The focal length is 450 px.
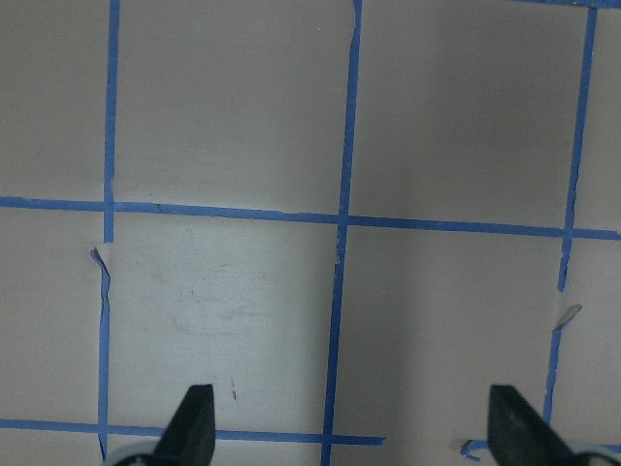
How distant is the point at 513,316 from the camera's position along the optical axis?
1.592 feet

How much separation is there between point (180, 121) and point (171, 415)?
0.31 metres

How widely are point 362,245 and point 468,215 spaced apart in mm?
116

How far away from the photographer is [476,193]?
18.63 inches

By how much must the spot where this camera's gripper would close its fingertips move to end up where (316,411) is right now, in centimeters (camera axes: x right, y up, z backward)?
(-0.8, -13.3, -32.7)

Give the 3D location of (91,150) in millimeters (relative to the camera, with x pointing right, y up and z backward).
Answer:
(-225, 85, -458)

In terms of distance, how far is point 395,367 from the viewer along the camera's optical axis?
0.49 metres

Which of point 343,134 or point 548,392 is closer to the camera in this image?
point 343,134

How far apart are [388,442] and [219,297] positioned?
0.24m

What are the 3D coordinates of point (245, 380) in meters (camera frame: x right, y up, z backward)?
(-0.073, -0.155, -0.482)

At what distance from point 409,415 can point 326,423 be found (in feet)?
0.30

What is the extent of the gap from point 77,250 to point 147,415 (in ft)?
0.62

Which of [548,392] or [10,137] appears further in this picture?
[548,392]

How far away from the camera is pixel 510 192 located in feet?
1.55

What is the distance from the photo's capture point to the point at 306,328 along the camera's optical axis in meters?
0.48

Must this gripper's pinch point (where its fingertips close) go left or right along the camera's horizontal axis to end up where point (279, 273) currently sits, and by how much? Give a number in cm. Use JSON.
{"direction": "left", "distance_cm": 4.7}

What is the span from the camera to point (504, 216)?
47.6cm

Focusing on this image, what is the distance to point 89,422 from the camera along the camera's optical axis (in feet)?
1.58

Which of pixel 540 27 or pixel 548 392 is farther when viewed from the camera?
pixel 548 392

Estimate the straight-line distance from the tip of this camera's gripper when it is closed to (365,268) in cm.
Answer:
31.9

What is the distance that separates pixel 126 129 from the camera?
17.99 inches

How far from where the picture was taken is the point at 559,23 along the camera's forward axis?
46.1 centimetres

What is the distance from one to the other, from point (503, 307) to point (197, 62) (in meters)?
0.41

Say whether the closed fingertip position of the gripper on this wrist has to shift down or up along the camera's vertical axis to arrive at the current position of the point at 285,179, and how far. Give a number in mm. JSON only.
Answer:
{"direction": "up", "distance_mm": 115}

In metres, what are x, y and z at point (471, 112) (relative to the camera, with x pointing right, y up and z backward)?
(0.164, 0.127, -0.466)
